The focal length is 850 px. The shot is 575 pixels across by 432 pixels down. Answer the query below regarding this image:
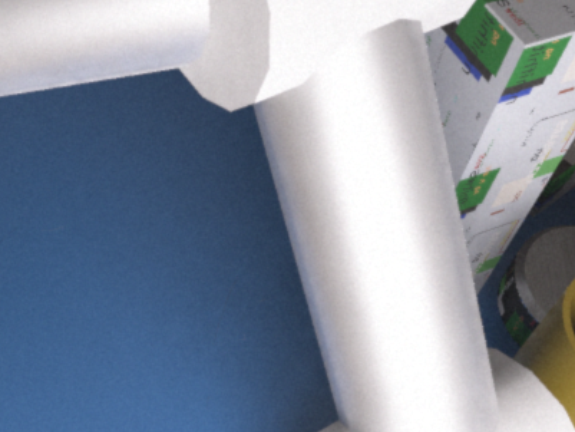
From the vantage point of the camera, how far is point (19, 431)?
41.4 centimetres

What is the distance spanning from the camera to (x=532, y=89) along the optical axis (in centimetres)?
34.7

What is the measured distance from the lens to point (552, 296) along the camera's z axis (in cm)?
47.2

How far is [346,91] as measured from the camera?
23.1 centimetres

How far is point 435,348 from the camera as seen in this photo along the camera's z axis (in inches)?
10.15

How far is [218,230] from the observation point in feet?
1.670

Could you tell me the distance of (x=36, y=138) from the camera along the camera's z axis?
532mm

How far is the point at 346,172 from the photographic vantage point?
0.238 m

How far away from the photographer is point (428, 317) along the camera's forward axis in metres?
0.254
